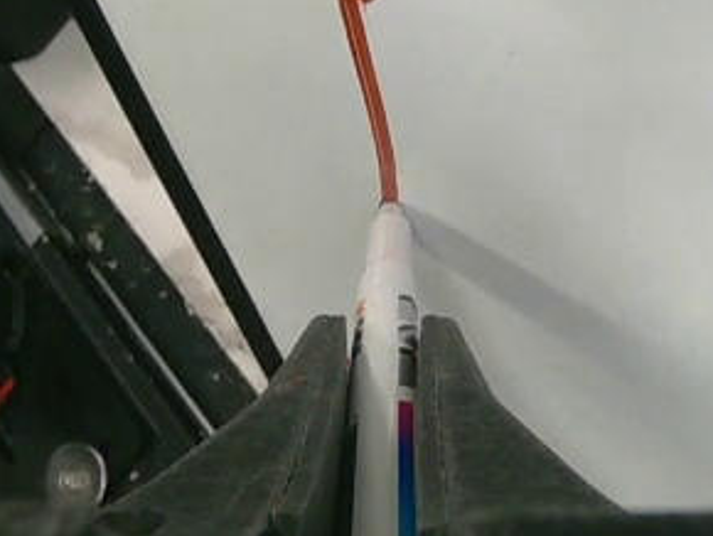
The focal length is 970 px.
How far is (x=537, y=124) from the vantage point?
0.170 metres

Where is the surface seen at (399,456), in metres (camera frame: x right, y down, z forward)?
(0.005, 0.022, 0.113)

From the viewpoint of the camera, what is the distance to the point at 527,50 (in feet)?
0.539

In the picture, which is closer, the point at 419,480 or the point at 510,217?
the point at 419,480

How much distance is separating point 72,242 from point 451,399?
0.357 metres

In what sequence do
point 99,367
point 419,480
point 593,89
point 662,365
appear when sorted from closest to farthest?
point 419,480 < point 593,89 < point 662,365 < point 99,367

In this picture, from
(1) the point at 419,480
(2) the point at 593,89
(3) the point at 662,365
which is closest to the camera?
(1) the point at 419,480

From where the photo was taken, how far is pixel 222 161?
0.191m

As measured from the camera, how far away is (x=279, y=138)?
0.185 metres

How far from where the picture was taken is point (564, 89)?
0.166 metres

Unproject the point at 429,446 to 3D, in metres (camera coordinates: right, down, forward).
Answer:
(0.008, 0.018, 0.100)

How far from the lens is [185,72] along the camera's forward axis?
0.601 feet

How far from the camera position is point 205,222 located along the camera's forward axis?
0.654 feet

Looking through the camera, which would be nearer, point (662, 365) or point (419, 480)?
point (419, 480)

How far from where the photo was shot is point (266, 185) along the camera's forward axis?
19.0 cm

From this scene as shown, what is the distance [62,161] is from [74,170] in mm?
11

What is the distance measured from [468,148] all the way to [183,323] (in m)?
0.249

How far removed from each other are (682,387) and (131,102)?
0.401ft

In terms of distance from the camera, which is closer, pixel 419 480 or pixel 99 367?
pixel 419 480

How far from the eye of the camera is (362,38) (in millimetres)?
171

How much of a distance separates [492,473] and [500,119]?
9.4 cm

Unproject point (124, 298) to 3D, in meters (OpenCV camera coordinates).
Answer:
(-0.099, 0.013, 0.423)

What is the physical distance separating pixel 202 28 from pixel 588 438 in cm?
11.4
